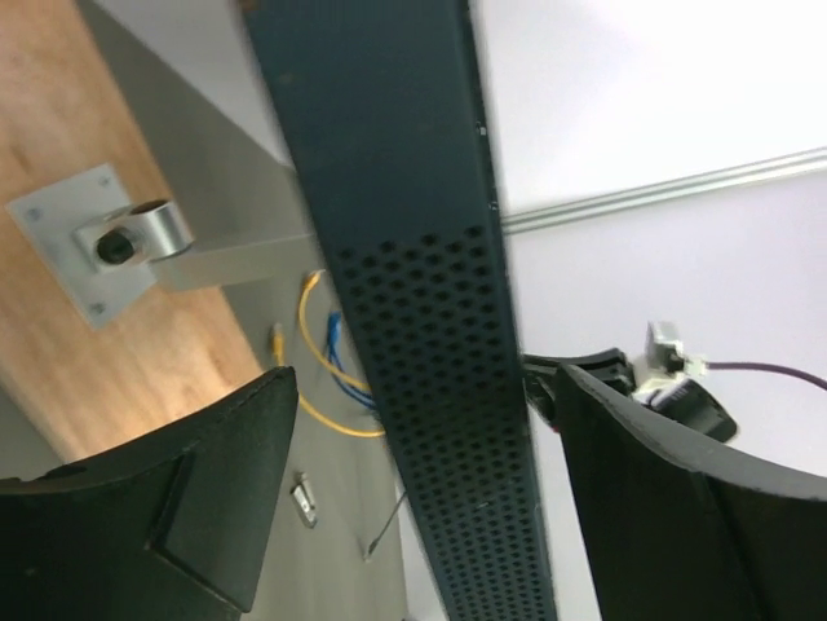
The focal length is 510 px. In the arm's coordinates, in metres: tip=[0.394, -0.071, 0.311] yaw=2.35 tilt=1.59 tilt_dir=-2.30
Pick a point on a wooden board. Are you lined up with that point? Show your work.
Wooden board: pixel (93, 388)
Going straight down, the gripper lands: left of the picture
Gap right in the picture ≈ 0.084 m
Gap up in the picture ≈ 0.115 m
Picture right, in the arm's axes = (cos(yaw), sin(yaw)) = (cos(2.35), sin(2.35)) = (-0.703, 0.711)
Picture up, in the arm's axes = (-sin(yaw), cos(yaw)) = (-0.711, -0.703)
Move = gap right · picture right + gap up · picture up = 0.084 · (-0.703, 0.711) + 0.115 · (-0.711, -0.703) = (-0.141, -0.021) m
Goal = tip + move = (0.394, -0.071) + (-0.141, -0.021) = (0.253, -0.092) m
Distance to move = √((-0.141)² + (-0.021)²) = 0.143 m
Lined up (within 0.02 m)? 0.143 ≥ 0.02, so no
